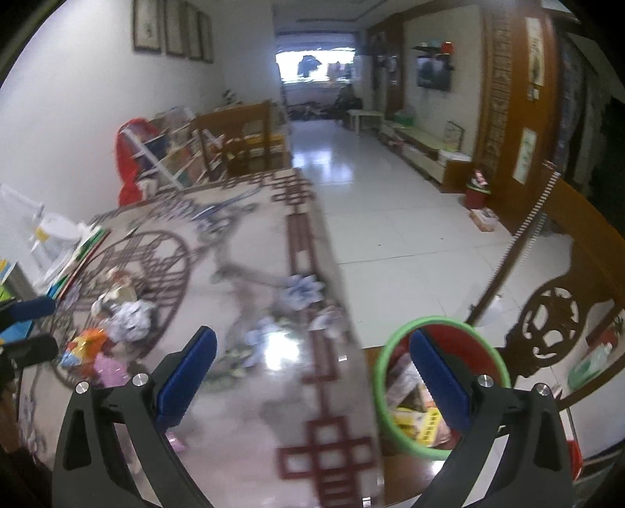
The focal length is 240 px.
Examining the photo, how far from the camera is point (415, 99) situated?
8.731ft

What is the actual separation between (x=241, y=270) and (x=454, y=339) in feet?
1.321

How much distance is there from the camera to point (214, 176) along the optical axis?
1.206m

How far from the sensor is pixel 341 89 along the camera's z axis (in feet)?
13.258

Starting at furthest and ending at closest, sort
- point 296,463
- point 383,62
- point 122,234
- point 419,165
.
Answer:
point 383,62 → point 419,165 → point 122,234 → point 296,463

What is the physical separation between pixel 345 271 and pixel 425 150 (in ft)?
6.299

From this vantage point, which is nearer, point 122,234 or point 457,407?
point 457,407

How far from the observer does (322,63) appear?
3723 millimetres

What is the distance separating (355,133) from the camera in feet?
13.046

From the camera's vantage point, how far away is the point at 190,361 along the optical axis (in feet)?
0.267

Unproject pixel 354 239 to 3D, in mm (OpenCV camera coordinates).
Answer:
(285, -162, 1635)

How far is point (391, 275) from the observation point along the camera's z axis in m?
1.368

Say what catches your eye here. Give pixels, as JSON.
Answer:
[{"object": "pink wrapper", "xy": [104, 367]}, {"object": "orange wrapper", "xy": [82, 346]}]

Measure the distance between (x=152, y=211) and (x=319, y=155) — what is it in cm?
280.1

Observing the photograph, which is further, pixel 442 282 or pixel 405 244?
pixel 405 244

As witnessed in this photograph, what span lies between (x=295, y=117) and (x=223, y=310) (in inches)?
208.08

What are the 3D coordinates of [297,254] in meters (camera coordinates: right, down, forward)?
(-0.026, -0.015, 0.407)

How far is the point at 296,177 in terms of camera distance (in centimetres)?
64.8
